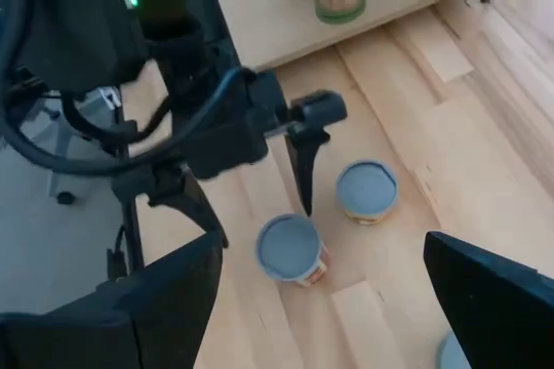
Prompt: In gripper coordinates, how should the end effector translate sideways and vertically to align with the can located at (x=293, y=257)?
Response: 1.4 centimetres left, 11.6 centimetres down.

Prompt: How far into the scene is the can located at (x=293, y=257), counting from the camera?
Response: 31.2 centimetres.

